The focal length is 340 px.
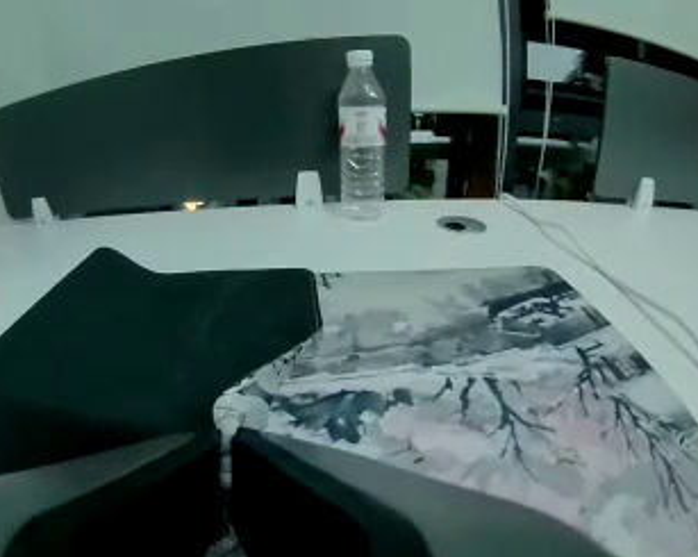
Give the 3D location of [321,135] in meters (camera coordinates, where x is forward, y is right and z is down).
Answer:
(0.498, -0.033, -0.214)

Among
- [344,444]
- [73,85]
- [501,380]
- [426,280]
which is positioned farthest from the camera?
[73,85]

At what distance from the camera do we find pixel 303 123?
1.591 feet

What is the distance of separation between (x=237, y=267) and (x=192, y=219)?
7.89 inches

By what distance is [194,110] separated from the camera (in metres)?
0.450

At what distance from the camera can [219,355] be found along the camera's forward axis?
21.2 cm

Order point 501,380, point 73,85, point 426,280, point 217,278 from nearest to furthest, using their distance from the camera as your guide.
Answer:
1. point 501,380
2. point 217,278
3. point 426,280
4. point 73,85

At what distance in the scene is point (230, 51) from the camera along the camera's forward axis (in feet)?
1.371

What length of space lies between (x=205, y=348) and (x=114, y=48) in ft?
2.323

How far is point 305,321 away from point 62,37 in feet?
2.654

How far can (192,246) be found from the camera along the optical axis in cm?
40.3

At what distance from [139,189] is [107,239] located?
12.7 centimetres

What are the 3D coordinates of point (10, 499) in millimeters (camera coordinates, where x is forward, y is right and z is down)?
(39, -60, 46)

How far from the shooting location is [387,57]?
454mm

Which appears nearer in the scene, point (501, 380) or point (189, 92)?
point (501, 380)

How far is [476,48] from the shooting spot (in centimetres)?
63.7

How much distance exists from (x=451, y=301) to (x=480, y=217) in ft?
0.816

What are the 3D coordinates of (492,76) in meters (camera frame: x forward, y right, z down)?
(0.668, 0.318, -0.402)

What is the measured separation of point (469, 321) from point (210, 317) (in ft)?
0.680

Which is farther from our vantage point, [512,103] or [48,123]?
[512,103]

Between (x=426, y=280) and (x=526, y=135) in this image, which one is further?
(x=526, y=135)

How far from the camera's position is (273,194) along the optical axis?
53.4cm

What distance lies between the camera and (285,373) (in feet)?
0.752
